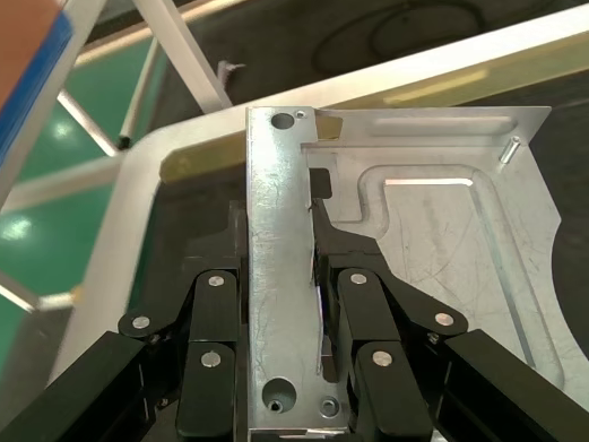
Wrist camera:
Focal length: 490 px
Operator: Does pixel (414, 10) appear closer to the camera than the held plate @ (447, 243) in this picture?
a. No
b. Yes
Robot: a. No
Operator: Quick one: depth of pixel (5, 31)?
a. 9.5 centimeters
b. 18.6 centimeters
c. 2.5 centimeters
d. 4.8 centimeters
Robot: b. 18.6 centimeters
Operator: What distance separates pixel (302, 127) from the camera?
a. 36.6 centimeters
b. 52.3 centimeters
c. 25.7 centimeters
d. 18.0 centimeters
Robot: d. 18.0 centimeters
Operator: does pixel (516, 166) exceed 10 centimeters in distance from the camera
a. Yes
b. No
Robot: a. Yes
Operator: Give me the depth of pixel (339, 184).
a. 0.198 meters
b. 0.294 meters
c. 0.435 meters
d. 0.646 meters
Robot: a. 0.198 meters
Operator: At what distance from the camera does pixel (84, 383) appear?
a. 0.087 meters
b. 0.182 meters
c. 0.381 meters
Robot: a. 0.087 meters
